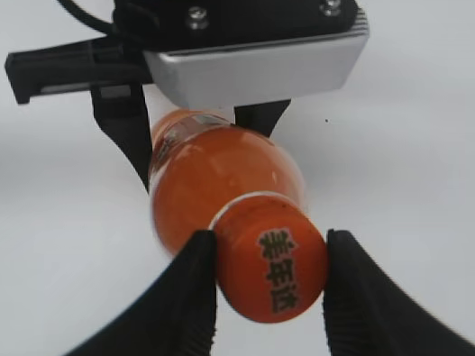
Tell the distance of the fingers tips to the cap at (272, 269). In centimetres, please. 1.3 cm
